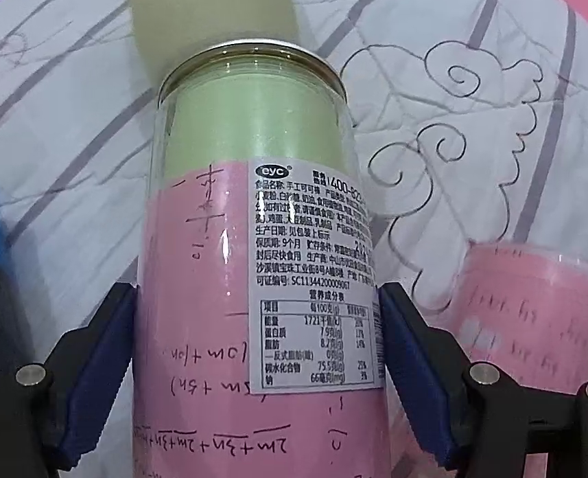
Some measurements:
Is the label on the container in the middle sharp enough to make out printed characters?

Yes, mostly legible

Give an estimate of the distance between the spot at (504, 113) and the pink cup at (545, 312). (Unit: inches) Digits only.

5.0

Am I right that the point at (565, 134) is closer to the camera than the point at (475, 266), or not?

no

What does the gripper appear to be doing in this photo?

Grasping a clear canister

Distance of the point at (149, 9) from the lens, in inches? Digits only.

5.8

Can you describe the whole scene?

Two dark gripper fingers are on either side of a clear canister with a pink and pale green inside and a label printed in Chinese. Another pink container is at the right, and something pale yellow-green is at the top. They rest on a whitish fabric with grey stripes and curly line drawings.

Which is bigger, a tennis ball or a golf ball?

A tennis ball is bigger than a golf ball.

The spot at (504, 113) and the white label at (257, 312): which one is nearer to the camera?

white label

